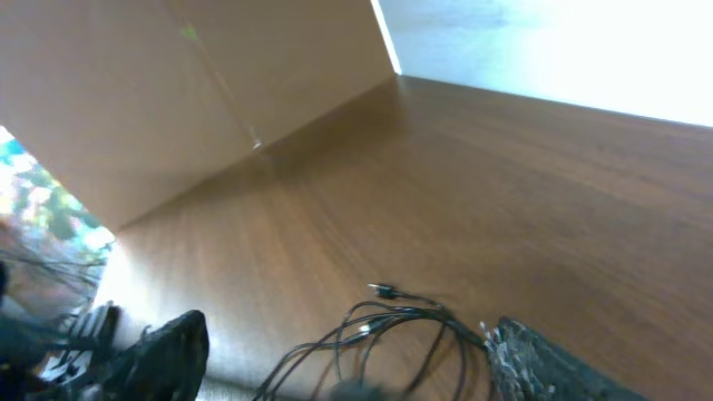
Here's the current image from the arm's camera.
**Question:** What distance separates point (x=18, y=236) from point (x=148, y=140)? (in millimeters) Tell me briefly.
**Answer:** That's roughly 1895mm.

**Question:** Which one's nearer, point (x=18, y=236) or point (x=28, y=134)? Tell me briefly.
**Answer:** Point (x=28, y=134), I think.

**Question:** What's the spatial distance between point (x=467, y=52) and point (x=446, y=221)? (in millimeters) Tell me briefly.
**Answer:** Around 405mm.

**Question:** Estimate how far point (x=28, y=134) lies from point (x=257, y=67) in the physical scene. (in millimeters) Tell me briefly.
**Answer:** About 471mm apart.

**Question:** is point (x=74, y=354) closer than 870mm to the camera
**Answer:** yes

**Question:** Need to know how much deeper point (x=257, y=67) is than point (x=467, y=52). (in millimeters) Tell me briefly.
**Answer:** Just about 147mm.

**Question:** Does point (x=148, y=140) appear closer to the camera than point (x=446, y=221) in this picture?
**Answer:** no

